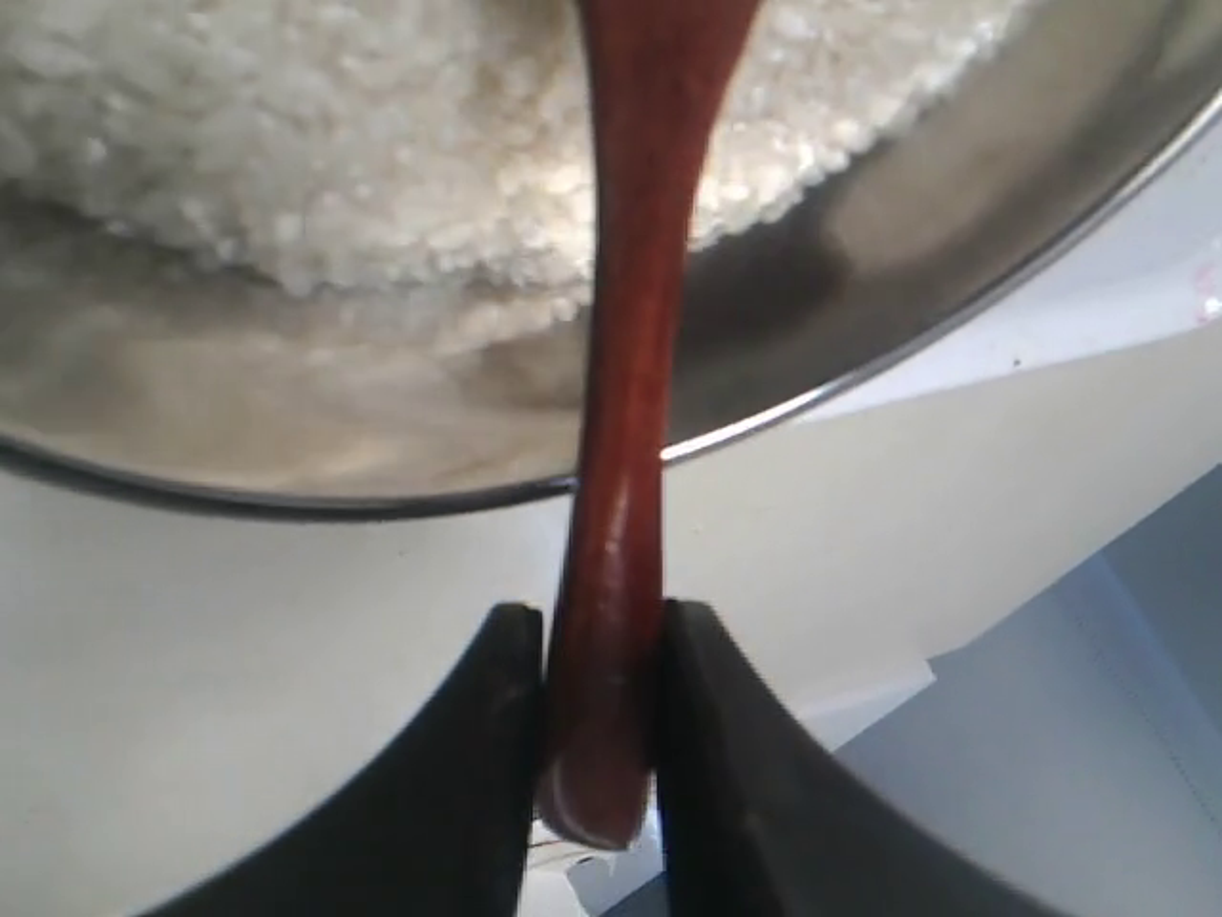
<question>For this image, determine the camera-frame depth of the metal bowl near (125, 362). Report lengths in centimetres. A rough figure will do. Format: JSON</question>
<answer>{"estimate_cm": 10}</answer>
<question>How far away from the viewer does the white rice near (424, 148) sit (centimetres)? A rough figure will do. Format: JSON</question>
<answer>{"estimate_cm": 10}</answer>
